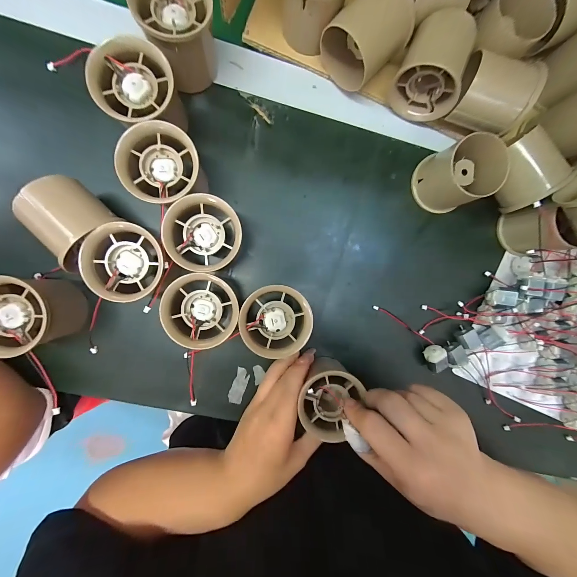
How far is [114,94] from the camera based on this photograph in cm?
18.5

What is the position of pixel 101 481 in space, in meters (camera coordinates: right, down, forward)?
(-0.170, 0.175, 0.238)

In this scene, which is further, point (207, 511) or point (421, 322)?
point (421, 322)

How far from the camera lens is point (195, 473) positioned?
0.22m

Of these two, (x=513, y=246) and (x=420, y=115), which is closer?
(x=420, y=115)

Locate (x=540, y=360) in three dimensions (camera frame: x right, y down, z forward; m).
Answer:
(0.264, 0.075, 0.276)

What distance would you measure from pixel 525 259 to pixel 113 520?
427 millimetres

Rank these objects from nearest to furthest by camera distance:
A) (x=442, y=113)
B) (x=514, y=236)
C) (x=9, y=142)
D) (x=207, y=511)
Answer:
1. (x=207, y=511)
2. (x=442, y=113)
3. (x=514, y=236)
4. (x=9, y=142)

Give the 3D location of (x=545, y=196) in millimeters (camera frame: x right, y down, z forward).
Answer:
(210, -75, 216)

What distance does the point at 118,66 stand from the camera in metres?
0.18

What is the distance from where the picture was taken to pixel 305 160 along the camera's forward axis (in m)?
0.24

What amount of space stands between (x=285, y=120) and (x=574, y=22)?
25.5 cm

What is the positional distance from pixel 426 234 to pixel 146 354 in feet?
1.05

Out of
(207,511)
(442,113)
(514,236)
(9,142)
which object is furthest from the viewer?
(9,142)

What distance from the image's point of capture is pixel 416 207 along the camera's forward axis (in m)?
0.26

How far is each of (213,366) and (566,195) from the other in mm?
332

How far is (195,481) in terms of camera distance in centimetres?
21.8

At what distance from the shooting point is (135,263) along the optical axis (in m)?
0.20

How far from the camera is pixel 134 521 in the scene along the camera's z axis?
0.21 metres

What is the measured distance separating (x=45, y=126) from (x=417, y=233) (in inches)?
18.29

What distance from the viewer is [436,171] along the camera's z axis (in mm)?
238

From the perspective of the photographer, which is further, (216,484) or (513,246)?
(513,246)

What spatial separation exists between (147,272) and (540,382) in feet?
1.28
